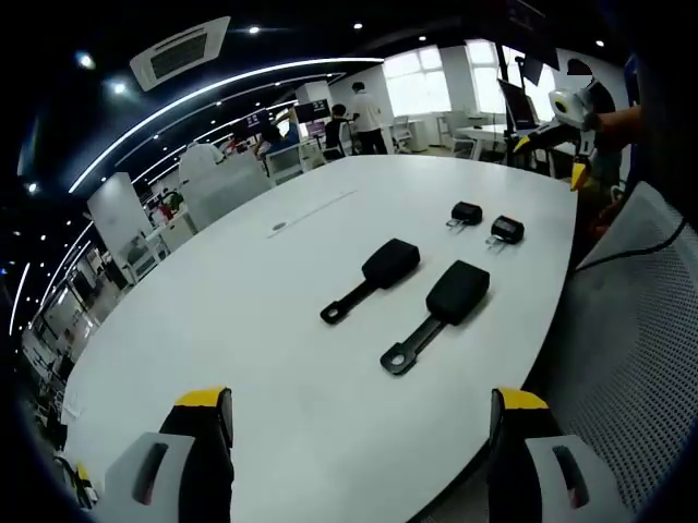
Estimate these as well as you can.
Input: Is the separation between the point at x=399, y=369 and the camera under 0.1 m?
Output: No.
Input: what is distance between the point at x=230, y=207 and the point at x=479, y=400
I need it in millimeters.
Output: About 1195 mm apart.
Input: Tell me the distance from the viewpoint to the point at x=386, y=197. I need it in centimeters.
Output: Around 51.7 cm.
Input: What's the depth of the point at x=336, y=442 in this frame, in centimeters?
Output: Close to 16.5 cm.
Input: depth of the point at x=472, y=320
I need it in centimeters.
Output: Around 22.5 cm.
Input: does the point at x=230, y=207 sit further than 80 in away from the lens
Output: No.
